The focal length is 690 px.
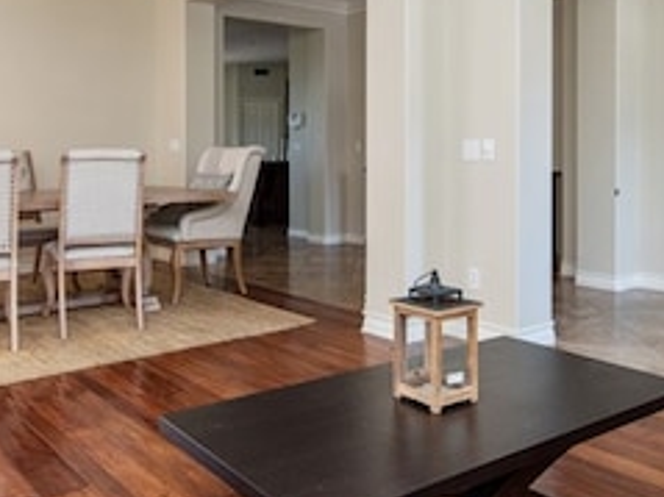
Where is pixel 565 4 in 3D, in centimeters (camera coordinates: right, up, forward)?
(198, 213, 576)

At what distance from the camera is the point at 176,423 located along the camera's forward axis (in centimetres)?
161

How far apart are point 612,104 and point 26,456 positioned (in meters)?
4.54

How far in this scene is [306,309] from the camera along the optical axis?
4.59 meters

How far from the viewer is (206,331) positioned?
3972mm

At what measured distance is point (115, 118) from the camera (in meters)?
6.17

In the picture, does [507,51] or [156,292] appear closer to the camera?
[507,51]

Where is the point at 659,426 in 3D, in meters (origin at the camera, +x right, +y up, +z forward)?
(1.22, -0.64, 2.78)

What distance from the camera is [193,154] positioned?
623 centimetres

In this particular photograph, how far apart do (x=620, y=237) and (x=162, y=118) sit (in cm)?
408

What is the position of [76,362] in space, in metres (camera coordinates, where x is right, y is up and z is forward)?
(-1.25, -0.52, 3.40)

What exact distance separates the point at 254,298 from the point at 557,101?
335cm

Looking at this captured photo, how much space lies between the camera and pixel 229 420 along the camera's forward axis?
1626mm

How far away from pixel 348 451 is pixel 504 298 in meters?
2.39

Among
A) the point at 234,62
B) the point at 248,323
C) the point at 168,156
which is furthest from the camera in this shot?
the point at 234,62

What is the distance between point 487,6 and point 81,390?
108 inches

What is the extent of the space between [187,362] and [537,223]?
191 cm

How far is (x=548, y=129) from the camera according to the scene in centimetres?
372

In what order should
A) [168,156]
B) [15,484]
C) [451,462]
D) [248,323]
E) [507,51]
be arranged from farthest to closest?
[168,156]
[248,323]
[507,51]
[15,484]
[451,462]

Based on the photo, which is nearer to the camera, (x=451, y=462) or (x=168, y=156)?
(x=451, y=462)

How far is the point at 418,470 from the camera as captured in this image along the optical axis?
1395 mm

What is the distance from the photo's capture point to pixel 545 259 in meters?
3.76

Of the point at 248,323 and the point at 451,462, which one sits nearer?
the point at 451,462
